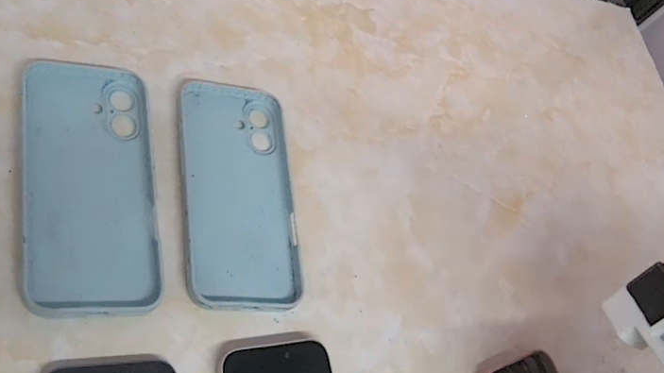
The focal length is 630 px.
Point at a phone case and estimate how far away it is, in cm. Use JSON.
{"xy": [89, 173], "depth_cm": 37.6}
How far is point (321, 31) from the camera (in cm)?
51.9
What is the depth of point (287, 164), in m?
0.44
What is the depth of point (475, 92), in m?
0.58
